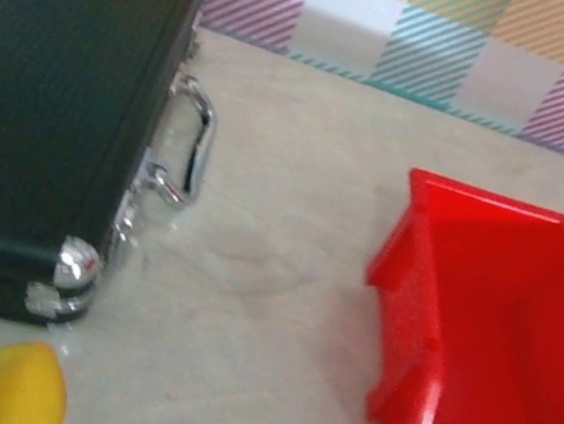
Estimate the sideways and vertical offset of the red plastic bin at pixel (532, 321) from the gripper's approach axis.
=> right: 11.6cm, then down: 20.0cm
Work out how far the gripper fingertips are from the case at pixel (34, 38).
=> about 33.1cm
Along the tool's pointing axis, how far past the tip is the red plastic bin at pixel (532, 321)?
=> about 23.3cm
